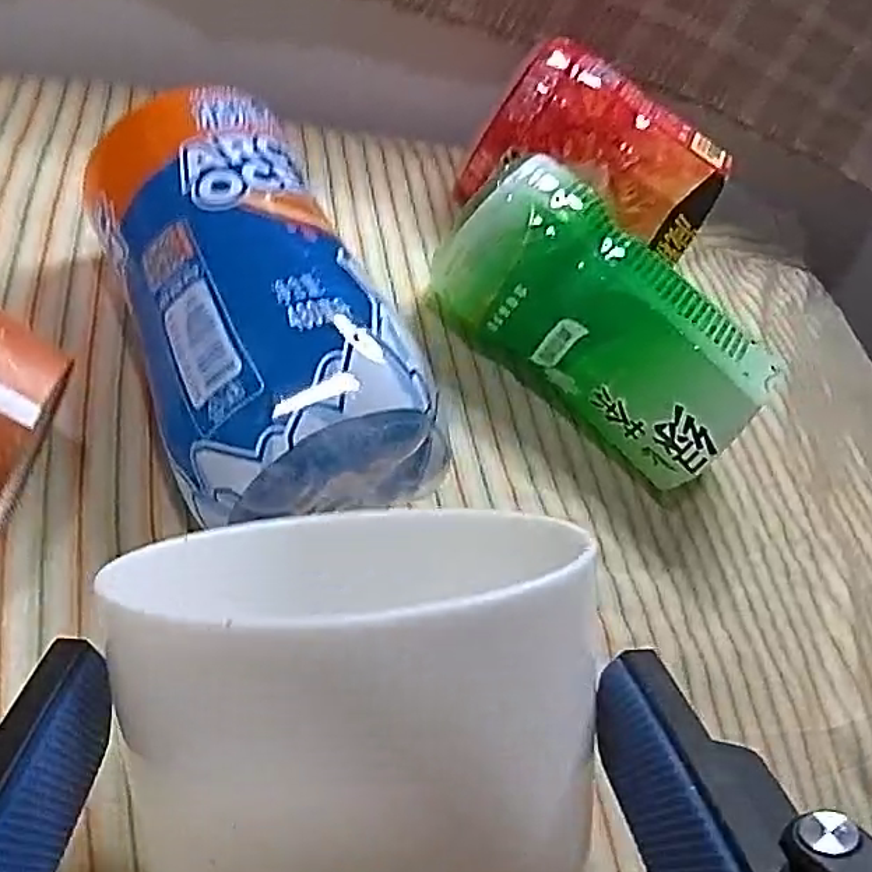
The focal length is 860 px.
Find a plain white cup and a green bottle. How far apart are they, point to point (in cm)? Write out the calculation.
Plain white cup: at (355, 705), depth: about 9.1 cm
Green bottle: at (541, 282), depth: about 27.2 cm
Difference across the image: about 10.2 cm
Depth difference = 27.2 - 9.1 = 18.1 cm
Total distance = sqrt(difference across the image^2 + depth difference^2) = sqrt(10.2^2 + 18.1^2) = 20.8 cm
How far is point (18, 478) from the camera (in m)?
0.163
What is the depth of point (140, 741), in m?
0.107
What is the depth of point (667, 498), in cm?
29.8
